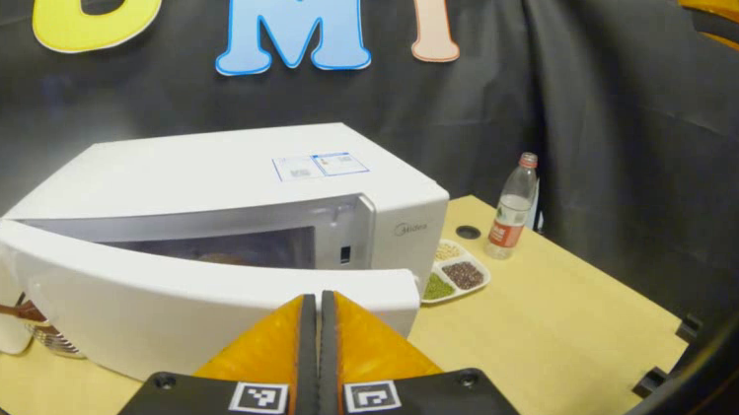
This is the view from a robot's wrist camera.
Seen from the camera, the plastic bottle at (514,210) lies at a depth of 54 cm.
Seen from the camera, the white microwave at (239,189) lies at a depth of 26 cm.
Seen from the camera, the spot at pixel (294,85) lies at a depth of 62 cm.
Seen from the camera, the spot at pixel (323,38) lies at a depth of 60 cm.
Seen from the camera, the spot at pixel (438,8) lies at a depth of 70 cm.
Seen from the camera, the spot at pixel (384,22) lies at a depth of 65 cm.
